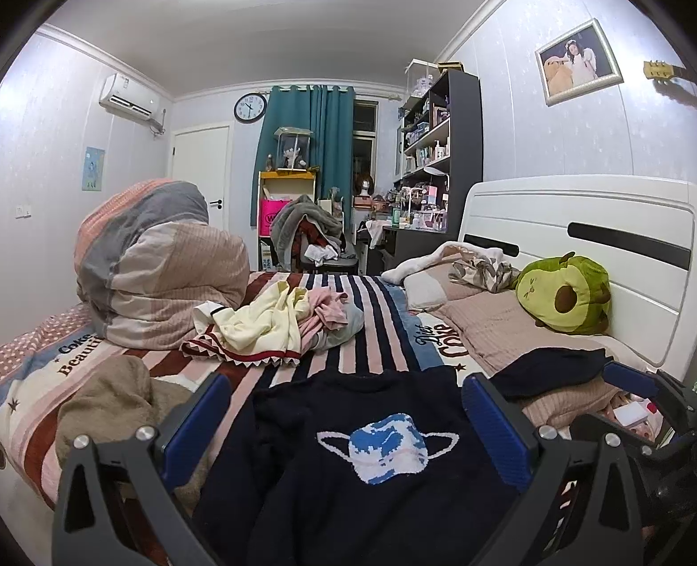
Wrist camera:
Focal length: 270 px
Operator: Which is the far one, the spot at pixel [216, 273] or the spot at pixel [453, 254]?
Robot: The spot at pixel [453, 254]
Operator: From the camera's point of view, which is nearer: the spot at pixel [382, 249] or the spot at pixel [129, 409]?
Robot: The spot at pixel [129, 409]
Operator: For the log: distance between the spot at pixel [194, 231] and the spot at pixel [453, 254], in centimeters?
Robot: 109 centimeters
